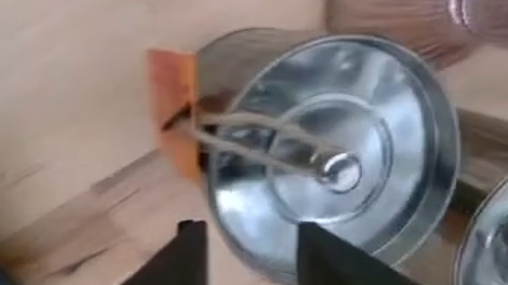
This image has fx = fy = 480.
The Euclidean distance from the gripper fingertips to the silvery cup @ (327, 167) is 0.039 meters.
